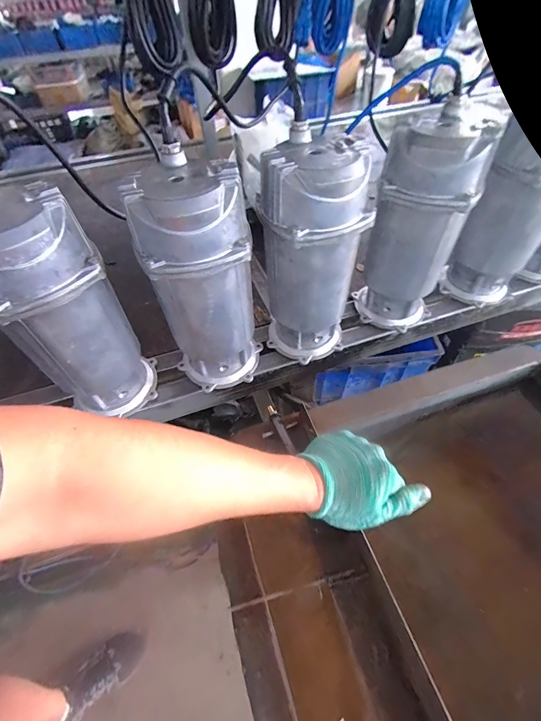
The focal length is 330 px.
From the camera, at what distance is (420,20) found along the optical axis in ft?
1.873

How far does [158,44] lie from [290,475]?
678 mm

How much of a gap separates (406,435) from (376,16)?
0.727 meters

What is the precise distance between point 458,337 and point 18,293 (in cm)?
130.8

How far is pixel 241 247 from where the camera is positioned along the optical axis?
0.354 m

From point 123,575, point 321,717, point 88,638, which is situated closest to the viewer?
point 321,717

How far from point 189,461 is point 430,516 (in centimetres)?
43.6

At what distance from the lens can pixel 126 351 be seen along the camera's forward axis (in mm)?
443

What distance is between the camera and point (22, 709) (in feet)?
2.339

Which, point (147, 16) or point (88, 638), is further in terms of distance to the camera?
point (88, 638)

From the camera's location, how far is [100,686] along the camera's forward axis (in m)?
0.857

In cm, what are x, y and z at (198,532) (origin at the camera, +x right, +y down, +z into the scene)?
(-24.5, 58.6, 111.8)

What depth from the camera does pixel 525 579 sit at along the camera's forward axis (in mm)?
433

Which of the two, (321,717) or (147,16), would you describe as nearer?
(321,717)

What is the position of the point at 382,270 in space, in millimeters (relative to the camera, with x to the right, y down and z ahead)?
(174, -140, 513)

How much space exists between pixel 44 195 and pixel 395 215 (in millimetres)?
416

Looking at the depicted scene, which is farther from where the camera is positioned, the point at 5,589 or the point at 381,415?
the point at 5,589

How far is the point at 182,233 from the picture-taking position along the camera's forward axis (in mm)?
323

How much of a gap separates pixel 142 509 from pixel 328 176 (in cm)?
34.6

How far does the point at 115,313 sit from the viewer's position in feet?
1.351

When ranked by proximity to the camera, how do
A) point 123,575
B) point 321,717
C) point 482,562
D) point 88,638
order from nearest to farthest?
point 321,717
point 482,562
point 88,638
point 123,575

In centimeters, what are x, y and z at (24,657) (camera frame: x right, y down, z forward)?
(-68.0, 82.0, 90.9)

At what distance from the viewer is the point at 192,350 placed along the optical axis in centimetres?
47.0
